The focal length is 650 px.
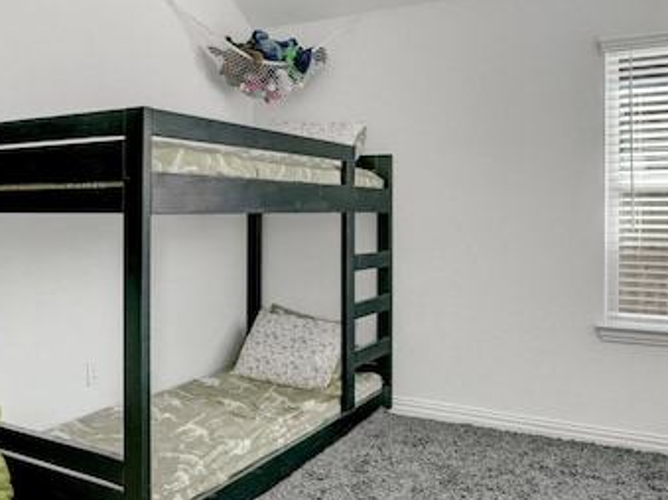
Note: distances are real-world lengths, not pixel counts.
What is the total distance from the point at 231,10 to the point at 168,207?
206 cm

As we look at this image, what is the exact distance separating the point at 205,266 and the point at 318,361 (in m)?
0.82

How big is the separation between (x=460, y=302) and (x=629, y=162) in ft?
3.46

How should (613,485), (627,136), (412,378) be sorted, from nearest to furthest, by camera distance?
(613,485) → (627,136) → (412,378)

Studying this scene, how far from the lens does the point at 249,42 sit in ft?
11.5

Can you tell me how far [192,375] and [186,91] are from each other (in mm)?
1485

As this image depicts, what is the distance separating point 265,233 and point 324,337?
0.83m

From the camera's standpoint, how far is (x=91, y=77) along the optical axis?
285 centimetres

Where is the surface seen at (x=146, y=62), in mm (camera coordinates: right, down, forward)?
(-893, -899, 3130)

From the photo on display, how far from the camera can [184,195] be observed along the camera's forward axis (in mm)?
2053

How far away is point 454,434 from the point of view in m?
3.08

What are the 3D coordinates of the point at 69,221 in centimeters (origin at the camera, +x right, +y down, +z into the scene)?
(-112, -12, 277)

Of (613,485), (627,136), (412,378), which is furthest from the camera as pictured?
(412,378)

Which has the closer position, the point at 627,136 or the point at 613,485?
the point at 613,485

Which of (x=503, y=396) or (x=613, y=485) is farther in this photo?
(x=503, y=396)

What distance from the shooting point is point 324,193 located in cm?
285

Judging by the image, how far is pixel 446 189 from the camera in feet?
11.1

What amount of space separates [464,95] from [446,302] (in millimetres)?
1072

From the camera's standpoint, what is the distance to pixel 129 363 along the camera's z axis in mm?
1934

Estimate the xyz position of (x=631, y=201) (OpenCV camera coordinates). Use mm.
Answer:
(1382, -222, 2965)

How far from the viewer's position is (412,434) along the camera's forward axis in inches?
121

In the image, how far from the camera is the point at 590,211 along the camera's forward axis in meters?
3.01
